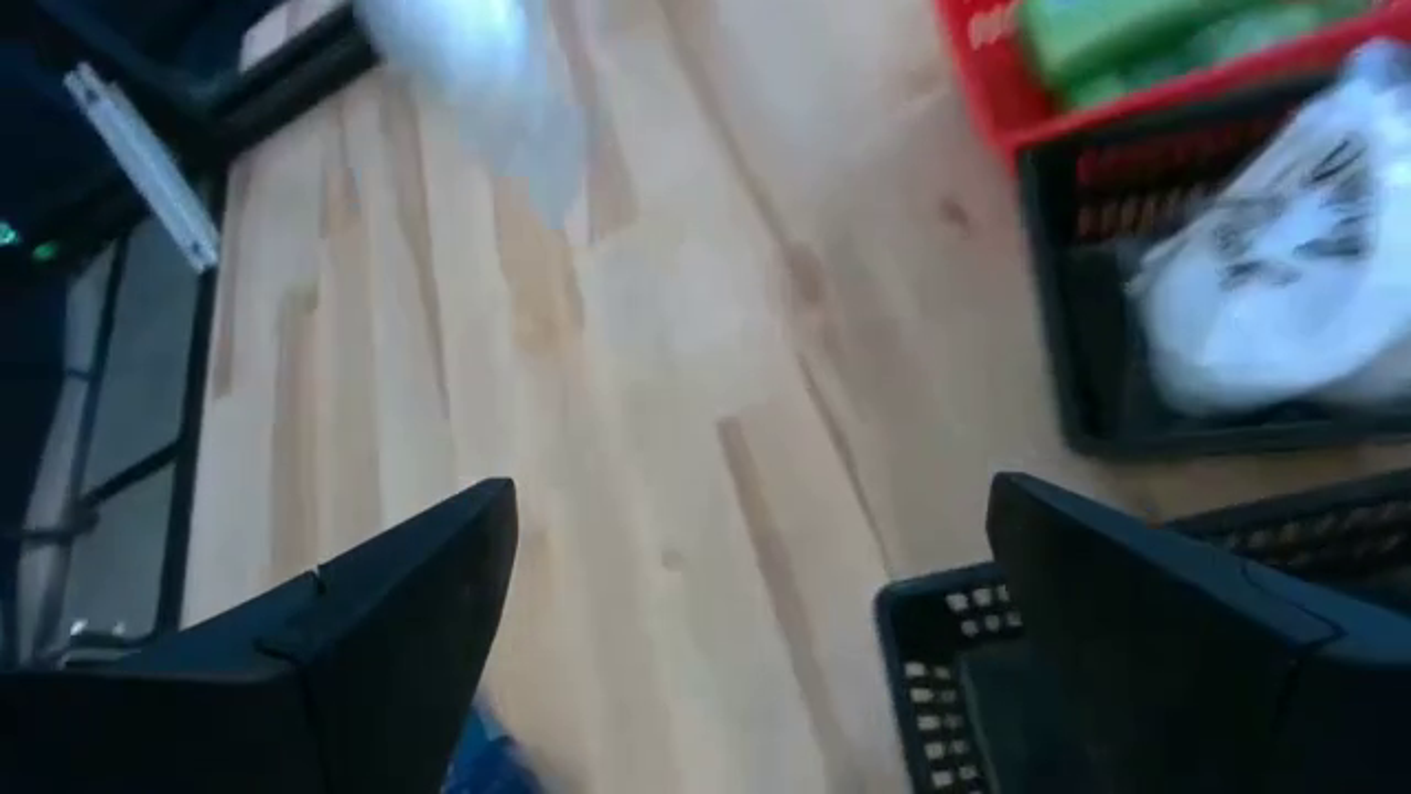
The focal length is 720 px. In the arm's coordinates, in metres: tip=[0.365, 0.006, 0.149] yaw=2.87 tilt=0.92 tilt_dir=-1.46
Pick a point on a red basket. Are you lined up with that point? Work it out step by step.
Red basket: pixel (1002, 69)
Spot straight below the gripper: (923, 629)
Error right in the picture: about 0.058 m
Error up in the picture: about 0.225 m
Picture right, in the arm's axes = (cos(yaw), sin(yaw)) = (cos(2.87), sin(2.87)) = (-0.963, 0.268)
Picture up, in the arm's axes = (-sin(yaw), cos(yaw)) = (-0.268, -0.963)
Move = error right * picture right + error up * picture up = 0.058 * (-0.963, 0.268) + 0.225 * (-0.268, -0.963) = (-0.116, -0.201) m
New position = tip + move = (0.365, 0.006) + (-0.116, -0.201) = (0.249, -0.195) m
Distance to move = sqrt((-0.116)^2 + (-0.201)^2) = 0.232 m
Lined up (within 0.02 m)? 0.232 >= 0.02, so no
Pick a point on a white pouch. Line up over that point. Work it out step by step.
White pouch: pixel (1271, 294)
Spot straight below the gripper: (923, 629)
Error right in the picture: about 0.103 m
Error up in the picture: about 0.077 m
Picture right, in the arm's axes = (cos(yaw), sin(yaw)) = (cos(2.87), sin(2.87)) = (-0.963, 0.268)
Picture up, in the arm's axes = (-sin(yaw), cos(yaw)) = (-0.268, -0.963)
Move = error right * picture right + error up * picture up = 0.103 * (-0.963, 0.268) + 0.077 * (-0.268, -0.963) = (-0.120, -0.047) m
New position = tip + move = (0.365, 0.006) + (-0.120, -0.047) = (0.245, -0.041) m
Distance to move = sqrt((-0.120)^2 + (-0.047)^2) = 0.129 m
Already lined up (within 0.02 m)? 0.129 >= 0.02, so no
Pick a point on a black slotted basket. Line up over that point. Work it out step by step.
Black slotted basket: pixel (1330, 532)
Spot straight below the gripper: (923, 629)
Error right in the picture: about 0.102 m
Error up in the picture: about 0.018 m
Picture right, in the arm's axes = (cos(yaw), sin(yaw)) = (cos(2.87), sin(2.87)) = (-0.963, 0.268)
Picture up, in the arm's axes = (-sin(yaw), cos(yaw)) = (-0.268, -0.963)
Move = error right * picture right + error up * picture up = 0.102 * (-0.963, 0.268) + 0.018 * (-0.268, -0.963) = (-0.103, 0.010) m
New position = tip + move = (0.365, 0.006) + (-0.103, 0.010) = (0.262, 0.016) m
Distance to move = sqrt((-0.103)^2 + 0.010^2) = 0.103 m
Already lined up (within 0.02 m)? 0.103 >= 0.02, so no
